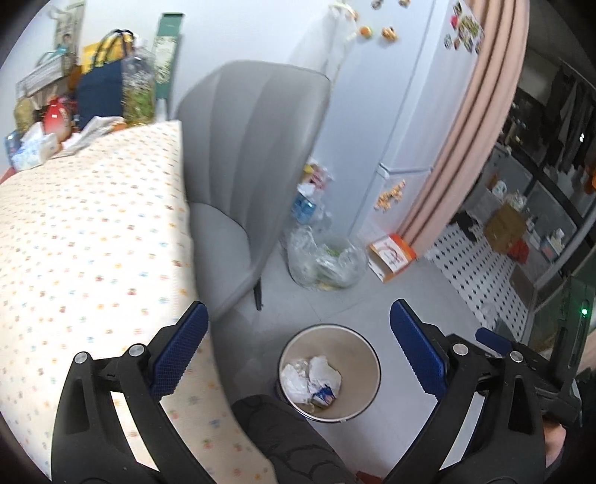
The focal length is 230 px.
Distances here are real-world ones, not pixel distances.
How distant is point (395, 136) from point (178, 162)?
0.741 m

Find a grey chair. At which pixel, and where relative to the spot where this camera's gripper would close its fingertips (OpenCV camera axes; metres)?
(246, 164), offset (-0.136, -0.232, 0.446)

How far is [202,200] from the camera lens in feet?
2.285

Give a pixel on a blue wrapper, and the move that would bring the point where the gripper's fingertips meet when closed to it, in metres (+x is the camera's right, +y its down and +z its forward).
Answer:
(323, 395), offset (0.078, 0.434, 0.433)

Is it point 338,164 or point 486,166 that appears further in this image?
point 486,166

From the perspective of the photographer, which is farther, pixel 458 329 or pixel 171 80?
pixel 458 329

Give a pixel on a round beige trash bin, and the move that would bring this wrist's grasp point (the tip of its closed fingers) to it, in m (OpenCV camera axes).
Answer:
(363,350), offset (0.166, 0.247, 0.380)

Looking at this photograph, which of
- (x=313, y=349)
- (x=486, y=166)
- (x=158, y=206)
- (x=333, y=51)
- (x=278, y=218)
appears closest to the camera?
(x=158, y=206)

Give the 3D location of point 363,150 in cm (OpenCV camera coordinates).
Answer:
(28.1, -37.4, 89.7)

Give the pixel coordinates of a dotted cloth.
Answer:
(82,231)

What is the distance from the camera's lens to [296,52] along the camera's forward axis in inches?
31.05

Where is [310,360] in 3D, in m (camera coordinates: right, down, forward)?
(0.040, 0.371, 0.626)

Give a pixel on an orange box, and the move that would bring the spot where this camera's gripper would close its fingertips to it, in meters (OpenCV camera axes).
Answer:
(391,257), offset (0.518, 0.070, 1.057)

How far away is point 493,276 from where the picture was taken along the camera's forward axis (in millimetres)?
1442

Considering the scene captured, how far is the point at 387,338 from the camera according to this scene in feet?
3.134

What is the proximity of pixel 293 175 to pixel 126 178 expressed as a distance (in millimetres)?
300

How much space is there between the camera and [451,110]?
2.490 ft

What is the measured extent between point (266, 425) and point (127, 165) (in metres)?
0.478

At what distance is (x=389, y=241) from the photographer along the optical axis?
4.190 ft

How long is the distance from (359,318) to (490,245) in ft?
6.308

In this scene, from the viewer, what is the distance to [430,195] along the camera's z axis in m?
1.100

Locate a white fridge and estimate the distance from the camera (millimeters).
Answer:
(395, 97), 676 millimeters

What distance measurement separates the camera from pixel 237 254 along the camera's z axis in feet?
1.946
